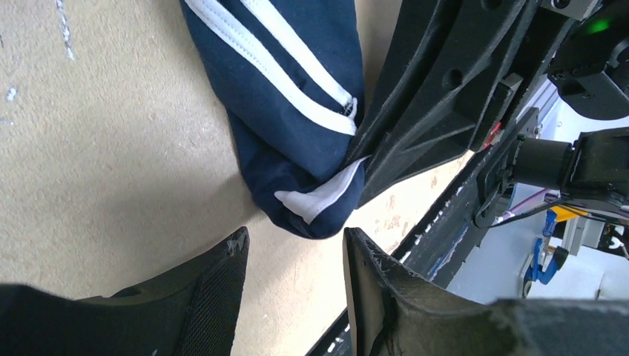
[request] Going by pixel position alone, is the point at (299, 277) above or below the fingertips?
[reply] below
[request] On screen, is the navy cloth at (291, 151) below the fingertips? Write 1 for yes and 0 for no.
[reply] 0
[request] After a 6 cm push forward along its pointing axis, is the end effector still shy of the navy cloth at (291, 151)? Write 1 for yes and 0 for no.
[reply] 0
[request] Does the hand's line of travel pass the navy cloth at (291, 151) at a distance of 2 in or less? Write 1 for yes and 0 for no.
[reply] 1
